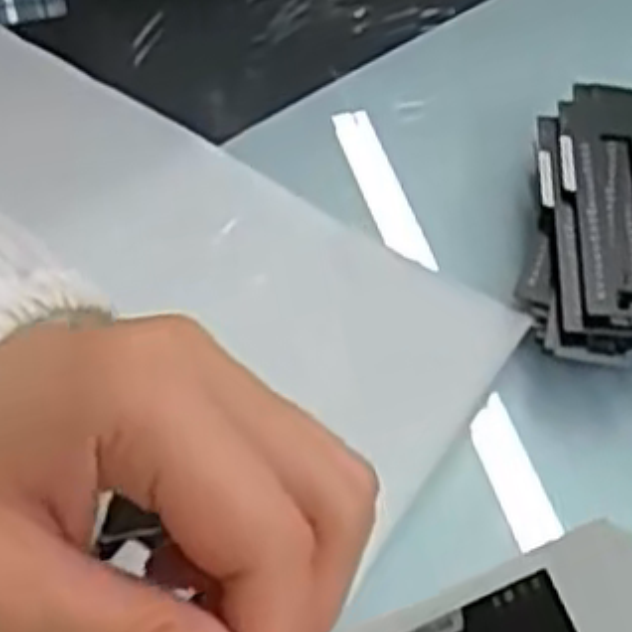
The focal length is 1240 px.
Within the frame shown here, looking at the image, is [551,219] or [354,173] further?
[354,173]

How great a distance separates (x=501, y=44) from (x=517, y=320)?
7.92 inches

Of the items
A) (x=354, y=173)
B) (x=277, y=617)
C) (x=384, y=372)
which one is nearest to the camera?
(x=277, y=617)

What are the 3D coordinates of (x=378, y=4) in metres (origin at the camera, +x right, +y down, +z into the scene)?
(0.026, -0.127, 0.497)

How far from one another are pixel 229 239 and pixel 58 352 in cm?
16.1

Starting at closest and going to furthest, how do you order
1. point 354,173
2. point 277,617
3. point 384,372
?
point 277,617, point 384,372, point 354,173

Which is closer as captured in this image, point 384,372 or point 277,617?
point 277,617

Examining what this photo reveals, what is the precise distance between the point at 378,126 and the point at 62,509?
36.4cm

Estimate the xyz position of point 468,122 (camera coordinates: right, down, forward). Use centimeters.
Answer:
(7.0, -9.0, 56.7)

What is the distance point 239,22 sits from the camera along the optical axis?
0.482 m

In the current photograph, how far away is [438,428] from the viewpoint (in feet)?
1.151

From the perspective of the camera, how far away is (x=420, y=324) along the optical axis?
36.5cm

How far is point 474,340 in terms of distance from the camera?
36.3 centimetres

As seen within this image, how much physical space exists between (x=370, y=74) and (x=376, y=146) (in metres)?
0.047

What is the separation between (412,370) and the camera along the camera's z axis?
0.357 m

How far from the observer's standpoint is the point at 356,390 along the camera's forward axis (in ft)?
1.165

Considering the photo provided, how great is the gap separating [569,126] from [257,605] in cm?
23.0

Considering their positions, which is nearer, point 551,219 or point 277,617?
point 277,617

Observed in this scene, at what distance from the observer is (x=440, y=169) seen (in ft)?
1.936

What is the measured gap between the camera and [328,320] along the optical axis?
0.369 m

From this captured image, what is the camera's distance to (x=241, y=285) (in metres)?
0.380

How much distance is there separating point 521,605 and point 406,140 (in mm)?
388

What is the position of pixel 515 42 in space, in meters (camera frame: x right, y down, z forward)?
(0.088, -0.120, 0.534)
